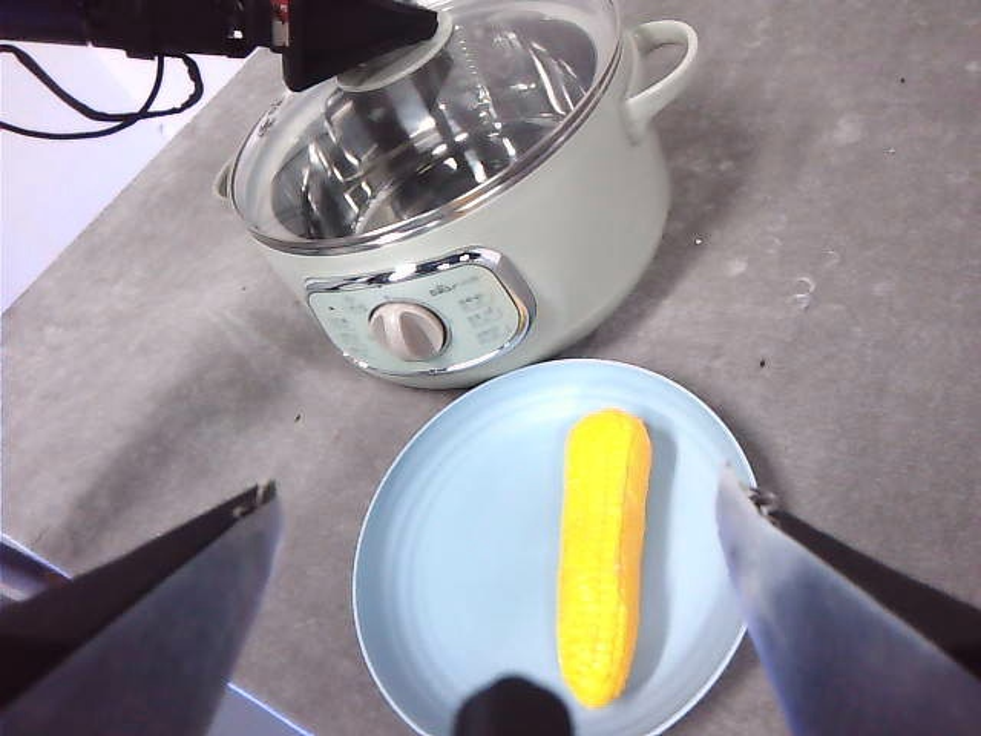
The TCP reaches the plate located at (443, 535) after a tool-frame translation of 31 millimeters left, 146 millimeters down and 195 millimeters forward.
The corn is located 176 millimeters from the end effector's fingertips.
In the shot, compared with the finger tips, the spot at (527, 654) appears lower.
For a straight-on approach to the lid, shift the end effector 41 millimeters left and 66 millimeters up.
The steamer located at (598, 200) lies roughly 248 millimeters from the fingertips.
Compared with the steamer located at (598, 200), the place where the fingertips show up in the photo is lower.
